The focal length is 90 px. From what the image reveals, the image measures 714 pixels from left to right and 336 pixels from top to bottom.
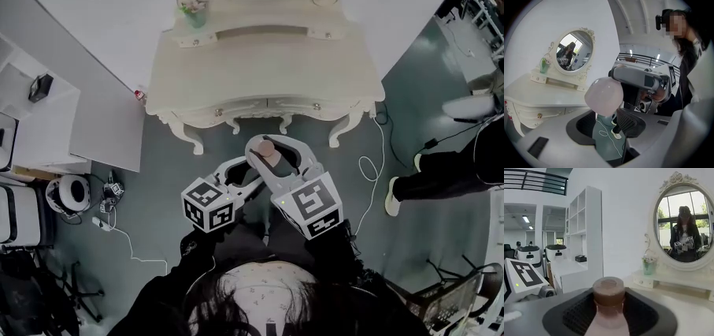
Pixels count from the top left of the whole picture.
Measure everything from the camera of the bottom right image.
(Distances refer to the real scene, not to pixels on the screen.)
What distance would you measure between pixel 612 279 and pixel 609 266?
43.51 inches

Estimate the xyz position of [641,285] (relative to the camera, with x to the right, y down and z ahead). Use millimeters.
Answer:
(242, 259, 649)

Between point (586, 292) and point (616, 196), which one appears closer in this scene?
point (586, 292)

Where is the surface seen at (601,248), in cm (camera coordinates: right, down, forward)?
(-10.9, -4.5, 125.8)

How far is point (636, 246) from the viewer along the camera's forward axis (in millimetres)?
819

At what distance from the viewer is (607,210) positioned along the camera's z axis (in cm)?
111.9

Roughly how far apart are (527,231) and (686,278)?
5.65 metres

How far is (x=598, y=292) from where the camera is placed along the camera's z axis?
9.3 cm

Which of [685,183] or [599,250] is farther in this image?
[599,250]

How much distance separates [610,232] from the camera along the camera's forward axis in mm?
1108

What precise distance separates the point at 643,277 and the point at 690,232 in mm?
467

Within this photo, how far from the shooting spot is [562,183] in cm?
278.1

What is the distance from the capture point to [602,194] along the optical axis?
45.73 inches

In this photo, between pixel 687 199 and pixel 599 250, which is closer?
pixel 687 199

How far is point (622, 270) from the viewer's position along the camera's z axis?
39.39 inches

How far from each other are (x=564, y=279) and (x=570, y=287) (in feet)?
0.45

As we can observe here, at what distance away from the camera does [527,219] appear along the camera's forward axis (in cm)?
319.7

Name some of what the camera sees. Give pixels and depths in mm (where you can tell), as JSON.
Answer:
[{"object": "brown cap", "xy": [609, 293], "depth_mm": 92}, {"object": "small container", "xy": [609, 330]}, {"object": "oval mirror", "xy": [685, 223]}]
